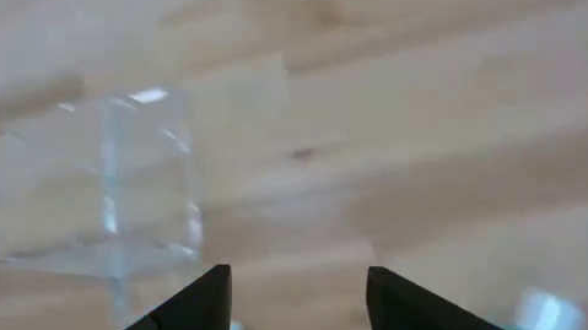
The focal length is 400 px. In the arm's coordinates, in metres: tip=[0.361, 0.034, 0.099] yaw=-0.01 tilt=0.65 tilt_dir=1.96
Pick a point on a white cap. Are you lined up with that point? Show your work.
White cap: at (549, 318)
Spot straight below the gripper: (341, 294)
Gap right in the image ≈ 0.091 m
Gap up in the image ≈ -0.012 m
Image right, in the arm's axes = (cos(yaw), sin(yaw)) = (cos(-0.01), sin(-0.01)) = (1.000, -0.010)
Image up, in the arm's axes = (-sin(yaw), cos(yaw)) = (0.010, 1.000)
Move = gap right × image right + gap up × image up = 0.091 × (1.000, -0.010) + (-0.012) × (0.010, 1.000) = (0.091, -0.013) m
Target = tip + move = (0.361, 0.034) + (0.091, -0.013) = (0.452, 0.021) m
Distance to move = √(0.091² + (-0.013)²) = 0.092 m
Lined up (within 0.02 m)? 0.092 ≥ 0.02, so no
